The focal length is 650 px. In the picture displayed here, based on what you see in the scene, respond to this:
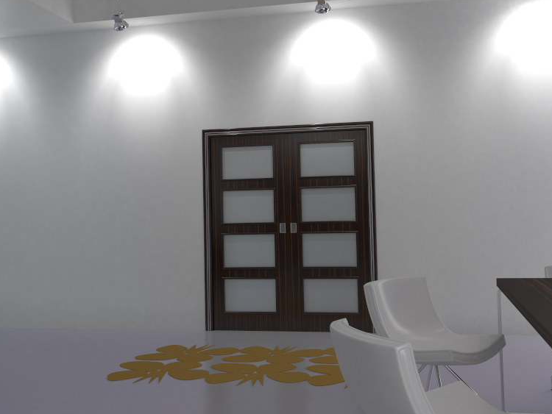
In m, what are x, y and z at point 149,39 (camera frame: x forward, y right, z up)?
(6.89, -1.35, 1.78)

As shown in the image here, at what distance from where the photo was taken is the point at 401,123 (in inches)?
247

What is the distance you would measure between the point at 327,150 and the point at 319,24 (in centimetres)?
127

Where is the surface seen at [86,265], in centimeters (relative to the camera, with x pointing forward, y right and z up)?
(704, -202, -62)

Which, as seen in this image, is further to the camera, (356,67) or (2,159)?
(2,159)

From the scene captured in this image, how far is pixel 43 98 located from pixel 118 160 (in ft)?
3.71

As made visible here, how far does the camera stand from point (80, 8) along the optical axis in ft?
22.1

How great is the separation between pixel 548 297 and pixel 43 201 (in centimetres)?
567

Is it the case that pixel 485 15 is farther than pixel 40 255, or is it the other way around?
pixel 40 255

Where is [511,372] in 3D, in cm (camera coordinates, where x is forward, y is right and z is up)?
(471, 170, -119)

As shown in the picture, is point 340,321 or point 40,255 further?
point 40,255

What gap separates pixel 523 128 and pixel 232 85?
2880 millimetres

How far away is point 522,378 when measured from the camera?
455cm

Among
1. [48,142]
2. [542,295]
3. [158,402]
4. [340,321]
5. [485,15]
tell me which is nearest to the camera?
[340,321]

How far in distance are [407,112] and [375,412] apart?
4.57m

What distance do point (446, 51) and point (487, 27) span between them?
1.43 ft

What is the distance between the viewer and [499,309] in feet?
12.3

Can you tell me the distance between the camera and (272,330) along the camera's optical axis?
6596 millimetres

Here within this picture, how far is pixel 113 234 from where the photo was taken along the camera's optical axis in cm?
697

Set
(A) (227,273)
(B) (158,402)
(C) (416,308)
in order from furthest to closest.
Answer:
1. (A) (227,273)
2. (B) (158,402)
3. (C) (416,308)

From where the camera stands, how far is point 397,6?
6293 mm

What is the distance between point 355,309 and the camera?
21.1 feet

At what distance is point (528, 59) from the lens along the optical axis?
19.7 ft
